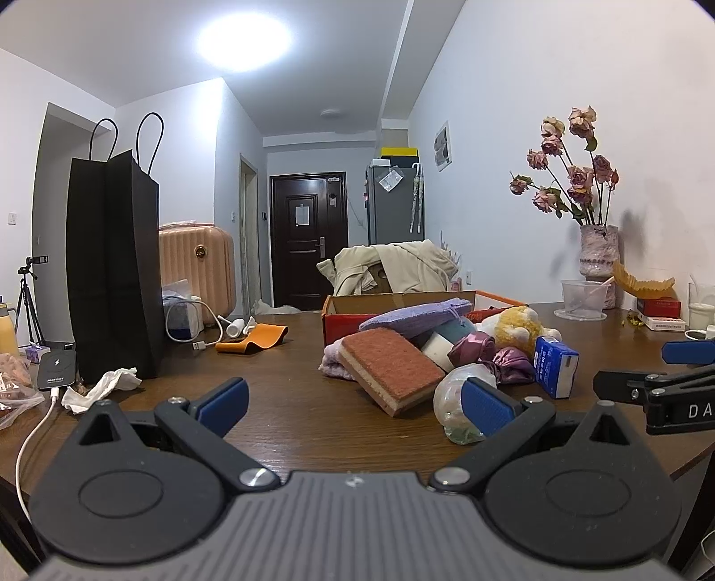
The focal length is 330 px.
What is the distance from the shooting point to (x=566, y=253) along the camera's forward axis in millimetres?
1052

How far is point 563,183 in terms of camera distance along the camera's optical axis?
99.9 cm

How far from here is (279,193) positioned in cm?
482.0

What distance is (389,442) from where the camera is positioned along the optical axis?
265 millimetres

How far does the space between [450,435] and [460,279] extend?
2167 millimetres

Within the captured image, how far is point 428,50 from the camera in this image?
2.109 m

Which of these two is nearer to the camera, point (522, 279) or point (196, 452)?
point (196, 452)

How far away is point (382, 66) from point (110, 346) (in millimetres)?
3300

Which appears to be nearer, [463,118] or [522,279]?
[522,279]

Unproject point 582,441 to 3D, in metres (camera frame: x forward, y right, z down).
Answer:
(0.063, 0.056, 0.035)

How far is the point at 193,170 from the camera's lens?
2.655 metres

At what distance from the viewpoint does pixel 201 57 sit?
83.30 inches

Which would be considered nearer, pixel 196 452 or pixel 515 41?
pixel 196 452

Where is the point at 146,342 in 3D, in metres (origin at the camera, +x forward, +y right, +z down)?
(0.391, -0.290, 0.061)

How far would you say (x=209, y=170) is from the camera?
2670 mm

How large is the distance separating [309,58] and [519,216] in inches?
95.36

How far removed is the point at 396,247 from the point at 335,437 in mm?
1228

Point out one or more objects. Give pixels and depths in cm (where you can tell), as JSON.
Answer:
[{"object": "orange sponge", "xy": [393, 369], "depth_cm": 32.7}, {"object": "power bank", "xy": [56, 369]}, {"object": "orange strap", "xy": [253, 338]}, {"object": "crumpled tissue", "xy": [105, 387], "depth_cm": 30.6}, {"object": "open orange cardboard box", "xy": [402, 301]}, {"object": "blue carton", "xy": [557, 367], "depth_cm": 30.5}]
